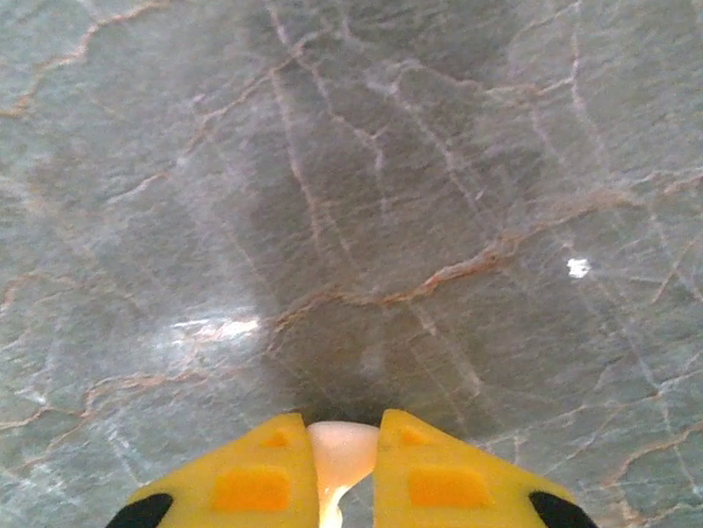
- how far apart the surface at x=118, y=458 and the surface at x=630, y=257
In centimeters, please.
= 11.1
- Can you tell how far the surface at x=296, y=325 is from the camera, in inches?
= 3.4
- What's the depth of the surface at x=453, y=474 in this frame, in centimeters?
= 7.1
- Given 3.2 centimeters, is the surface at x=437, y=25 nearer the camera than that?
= No
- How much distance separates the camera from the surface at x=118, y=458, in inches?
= 4.2
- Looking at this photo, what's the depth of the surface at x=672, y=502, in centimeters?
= 9.9
